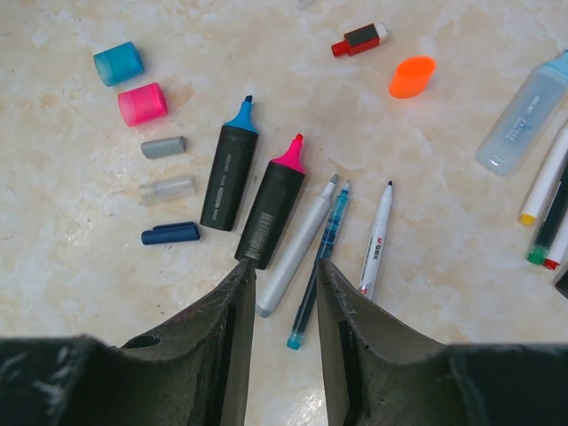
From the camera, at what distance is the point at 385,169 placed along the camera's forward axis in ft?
0.899

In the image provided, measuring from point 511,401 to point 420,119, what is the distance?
27.0 cm

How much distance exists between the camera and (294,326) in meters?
0.263

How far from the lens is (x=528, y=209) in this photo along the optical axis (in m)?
0.252

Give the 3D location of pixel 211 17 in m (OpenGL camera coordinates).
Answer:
(-0.057, 0.154, -0.304)

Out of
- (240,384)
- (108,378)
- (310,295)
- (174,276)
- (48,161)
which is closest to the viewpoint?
(108,378)

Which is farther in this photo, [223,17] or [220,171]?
[223,17]

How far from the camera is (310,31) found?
0.960 ft

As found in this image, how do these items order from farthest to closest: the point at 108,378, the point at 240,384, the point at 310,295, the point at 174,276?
1. the point at 174,276
2. the point at 310,295
3. the point at 240,384
4. the point at 108,378

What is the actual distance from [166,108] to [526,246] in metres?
0.278

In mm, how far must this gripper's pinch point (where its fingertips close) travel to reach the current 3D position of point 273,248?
122

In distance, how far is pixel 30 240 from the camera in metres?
0.301

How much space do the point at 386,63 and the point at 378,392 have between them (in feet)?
0.907

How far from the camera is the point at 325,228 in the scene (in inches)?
10.82

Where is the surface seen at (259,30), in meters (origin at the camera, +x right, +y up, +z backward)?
(-0.019, 0.141, -0.297)

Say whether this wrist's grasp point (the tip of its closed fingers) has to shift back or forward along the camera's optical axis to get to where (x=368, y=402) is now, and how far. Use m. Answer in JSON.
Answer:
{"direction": "back", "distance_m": 0.094}

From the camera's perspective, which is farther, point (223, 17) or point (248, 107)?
point (223, 17)

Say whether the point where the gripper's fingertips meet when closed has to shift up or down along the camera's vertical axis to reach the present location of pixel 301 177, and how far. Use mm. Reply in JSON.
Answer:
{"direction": "up", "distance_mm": 47}

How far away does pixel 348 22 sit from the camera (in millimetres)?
290

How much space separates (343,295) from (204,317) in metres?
0.038

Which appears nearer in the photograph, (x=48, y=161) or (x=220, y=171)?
(x=220, y=171)

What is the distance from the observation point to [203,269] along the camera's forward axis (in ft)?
0.925

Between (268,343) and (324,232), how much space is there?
0.288ft

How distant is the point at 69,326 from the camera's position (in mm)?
290

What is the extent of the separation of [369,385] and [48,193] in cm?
32.0

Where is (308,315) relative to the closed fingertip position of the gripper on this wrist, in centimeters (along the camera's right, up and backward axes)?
(1.6, -4.9, -11.5)

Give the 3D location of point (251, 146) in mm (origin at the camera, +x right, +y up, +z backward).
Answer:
(-23, 47, -275)
